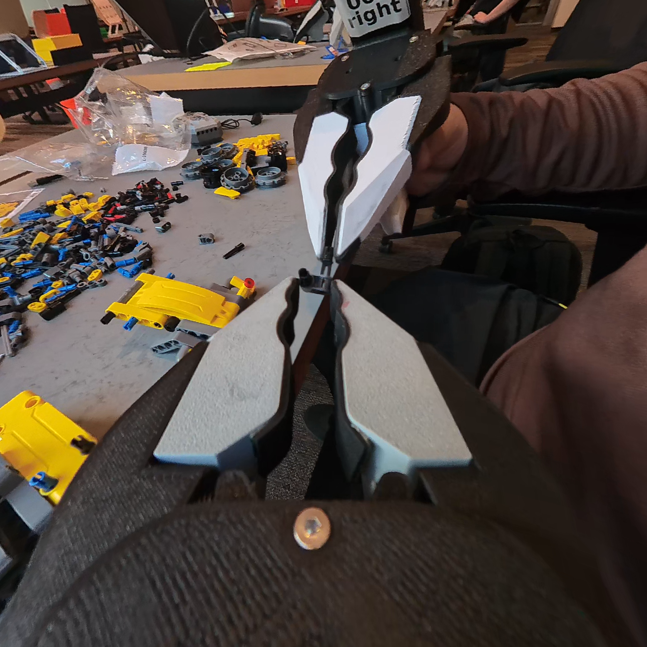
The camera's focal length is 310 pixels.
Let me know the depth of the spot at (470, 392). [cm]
8.1cm
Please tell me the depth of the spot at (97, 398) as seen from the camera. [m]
0.191m
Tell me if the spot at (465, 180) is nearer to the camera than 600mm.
Yep
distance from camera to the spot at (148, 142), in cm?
48.3cm
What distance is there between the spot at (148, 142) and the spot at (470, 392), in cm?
60.2cm
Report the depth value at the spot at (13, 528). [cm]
12.2cm
